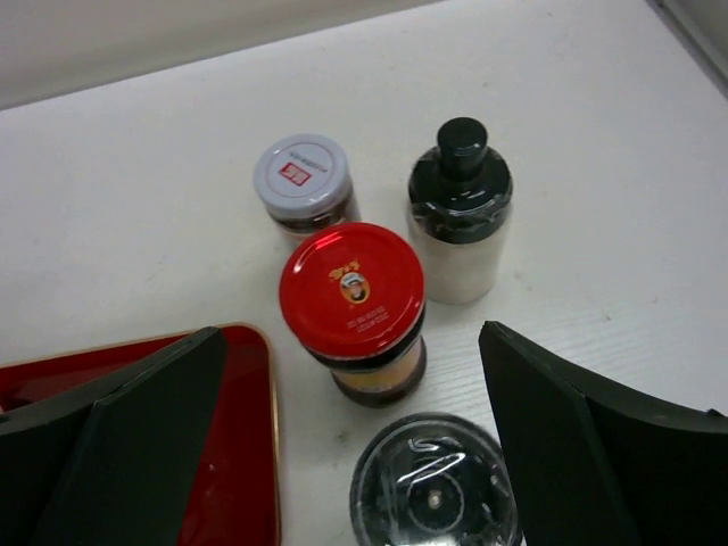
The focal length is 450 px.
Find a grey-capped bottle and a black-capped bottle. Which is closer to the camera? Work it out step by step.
Grey-capped bottle: at (300, 181), depth ≈ 27.9 cm
Black-capped bottle: at (460, 216), depth ≈ 23.6 cm
Compare the depths: 23.6 < 27.9
Closer to the camera: black-capped bottle
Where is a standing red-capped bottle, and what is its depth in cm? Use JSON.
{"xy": [353, 299], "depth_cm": 19.2}
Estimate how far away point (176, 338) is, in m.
0.334
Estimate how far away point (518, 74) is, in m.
0.428
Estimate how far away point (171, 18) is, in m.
0.482
